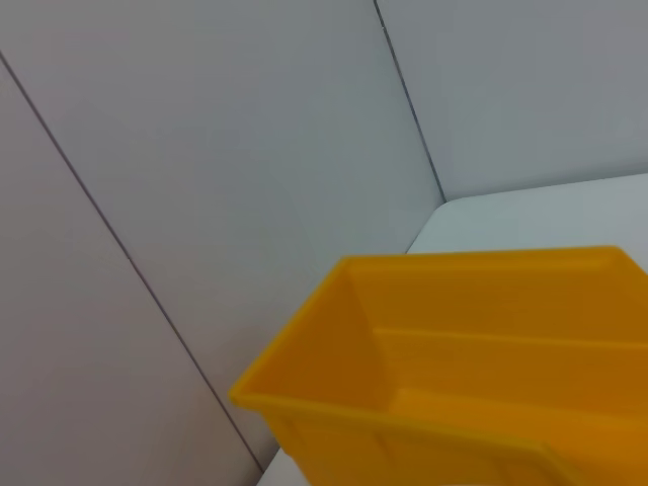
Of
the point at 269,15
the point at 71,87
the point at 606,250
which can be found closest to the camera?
the point at 606,250

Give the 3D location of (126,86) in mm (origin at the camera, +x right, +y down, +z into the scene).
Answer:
(-124, -103, 403)

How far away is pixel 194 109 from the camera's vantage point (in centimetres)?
44.6

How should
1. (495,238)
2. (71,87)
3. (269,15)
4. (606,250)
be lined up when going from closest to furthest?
(606,250)
(71,87)
(269,15)
(495,238)

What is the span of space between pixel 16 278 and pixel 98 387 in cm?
8.3

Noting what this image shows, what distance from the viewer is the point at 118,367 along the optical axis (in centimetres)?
38.8

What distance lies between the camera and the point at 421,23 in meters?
0.63

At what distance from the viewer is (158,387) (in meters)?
0.41

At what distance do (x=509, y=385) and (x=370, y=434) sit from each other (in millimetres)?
144

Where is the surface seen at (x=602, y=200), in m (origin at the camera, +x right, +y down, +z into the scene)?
(0.269, -0.042, 0.587)

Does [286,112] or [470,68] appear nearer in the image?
[286,112]

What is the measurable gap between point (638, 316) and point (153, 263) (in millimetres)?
292

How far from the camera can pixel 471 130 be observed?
26.58 inches

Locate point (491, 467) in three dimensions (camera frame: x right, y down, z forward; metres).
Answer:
(0.074, 0.095, 0.266)

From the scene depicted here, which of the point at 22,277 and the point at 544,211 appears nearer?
the point at 22,277

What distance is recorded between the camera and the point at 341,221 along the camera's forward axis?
0.58 metres

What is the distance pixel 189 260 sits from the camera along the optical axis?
43.4 centimetres

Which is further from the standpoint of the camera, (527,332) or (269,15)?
(269,15)

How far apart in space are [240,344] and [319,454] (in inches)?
5.51

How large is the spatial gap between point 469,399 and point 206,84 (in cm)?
29.5

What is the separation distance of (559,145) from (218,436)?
0.45 metres

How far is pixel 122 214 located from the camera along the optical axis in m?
0.40

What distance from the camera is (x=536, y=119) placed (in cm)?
63.8
